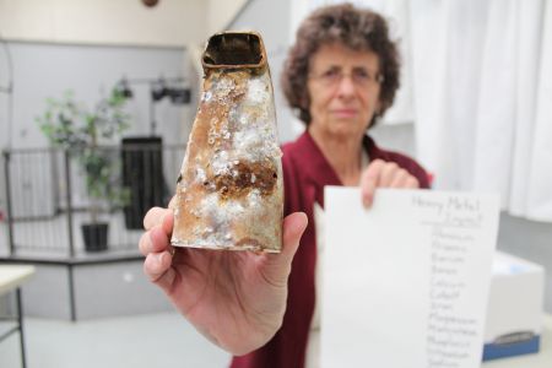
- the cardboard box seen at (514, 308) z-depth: 183.4 cm
